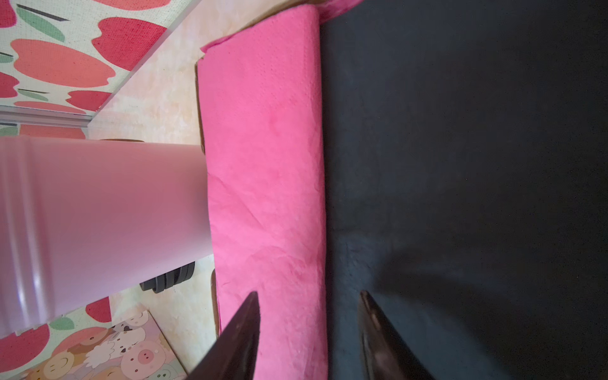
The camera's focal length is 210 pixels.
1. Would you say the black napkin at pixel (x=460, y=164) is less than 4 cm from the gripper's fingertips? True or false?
false
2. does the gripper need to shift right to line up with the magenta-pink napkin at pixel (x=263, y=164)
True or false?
false
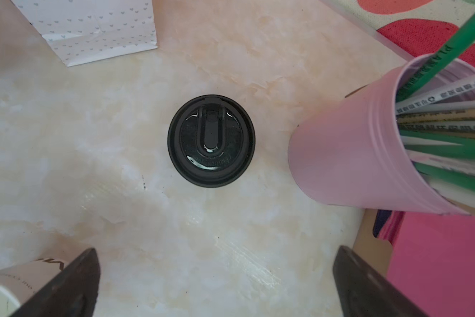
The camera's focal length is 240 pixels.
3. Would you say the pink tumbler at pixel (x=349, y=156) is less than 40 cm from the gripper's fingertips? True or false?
true
